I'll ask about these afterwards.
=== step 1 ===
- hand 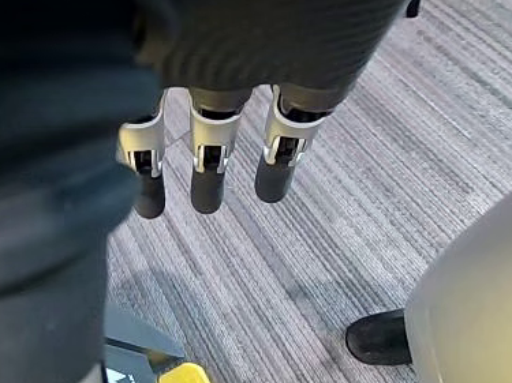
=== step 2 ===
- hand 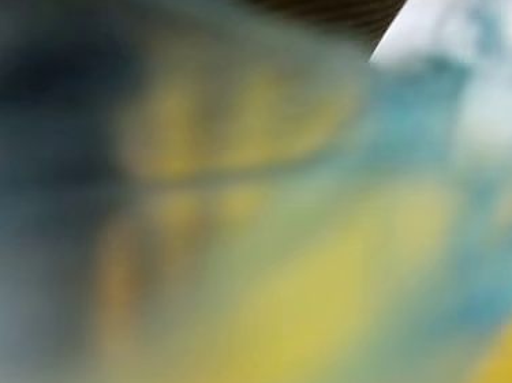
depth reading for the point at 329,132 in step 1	27.7 inches
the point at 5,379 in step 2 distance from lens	5.9 inches
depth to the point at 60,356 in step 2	6.6 inches
